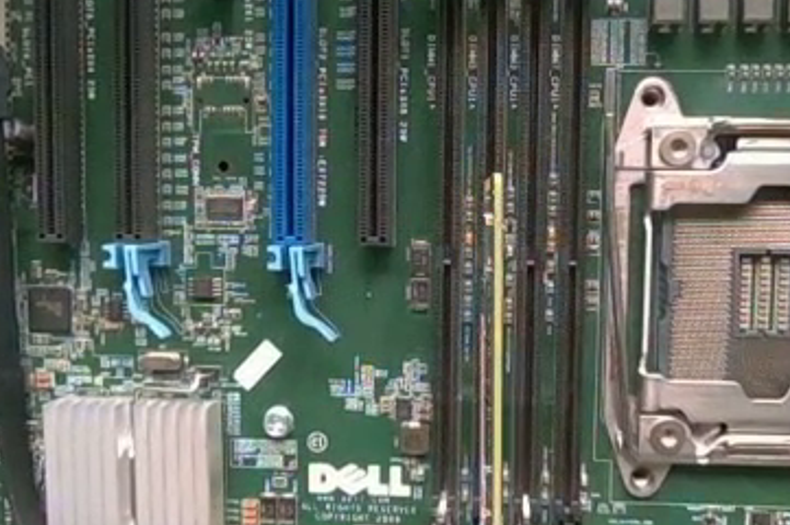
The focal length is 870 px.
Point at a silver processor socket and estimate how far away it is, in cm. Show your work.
Position in the image: (771, 285)
Endpoints: (762, 466), (771, 120)
Span in the image = √((771 - 762)² + (466 - 120)²) = 346 px
Physical span ≈ 8.3 cm
Depth = focal length · physical span / span in the image = 870 · 8.3 / 346 = 20.9 cm
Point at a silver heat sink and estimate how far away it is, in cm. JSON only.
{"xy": [134, 477], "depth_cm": 22.0}
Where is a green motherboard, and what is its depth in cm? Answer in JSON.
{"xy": [274, 86], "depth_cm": 21.0}
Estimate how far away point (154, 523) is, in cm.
21.9
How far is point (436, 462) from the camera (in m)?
0.22
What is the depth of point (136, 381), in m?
0.23
